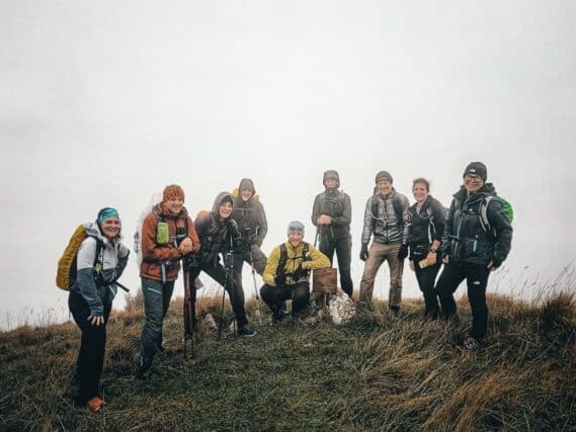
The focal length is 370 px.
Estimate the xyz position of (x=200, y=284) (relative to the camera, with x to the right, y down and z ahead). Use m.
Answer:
(-1.47, 1.17, 6.35)

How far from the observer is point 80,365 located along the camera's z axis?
14.4ft

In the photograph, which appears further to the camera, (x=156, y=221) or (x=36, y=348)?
(x=36, y=348)

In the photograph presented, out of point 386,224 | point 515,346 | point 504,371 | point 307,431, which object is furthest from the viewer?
point 386,224

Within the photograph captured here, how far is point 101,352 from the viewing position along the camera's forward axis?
444 cm

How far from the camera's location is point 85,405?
447 cm

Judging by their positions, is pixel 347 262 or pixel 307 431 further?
pixel 347 262

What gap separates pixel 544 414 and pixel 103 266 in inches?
207

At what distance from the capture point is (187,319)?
5.95m

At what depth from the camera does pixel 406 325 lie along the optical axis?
236 inches

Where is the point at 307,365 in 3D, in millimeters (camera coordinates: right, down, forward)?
(272, 2093, 5184)

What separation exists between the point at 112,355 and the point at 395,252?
5025 millimetres

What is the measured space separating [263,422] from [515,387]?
2853 mm

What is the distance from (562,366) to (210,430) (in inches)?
178

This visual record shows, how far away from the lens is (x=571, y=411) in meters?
3.99

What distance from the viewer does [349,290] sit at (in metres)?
7.43

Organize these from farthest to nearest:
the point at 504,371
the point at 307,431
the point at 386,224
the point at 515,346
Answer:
the point at 386,224 > the point at 515,346 > the point at 504,371 > the point at 307,431

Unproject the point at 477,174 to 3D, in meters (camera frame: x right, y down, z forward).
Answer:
(2.64, -0.57, 5.11)

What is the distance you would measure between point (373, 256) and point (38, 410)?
533cm

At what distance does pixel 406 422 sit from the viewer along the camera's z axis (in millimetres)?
3914

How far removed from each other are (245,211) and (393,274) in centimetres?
309

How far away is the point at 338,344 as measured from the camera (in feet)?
19.1

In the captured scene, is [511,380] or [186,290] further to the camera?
[186,290]
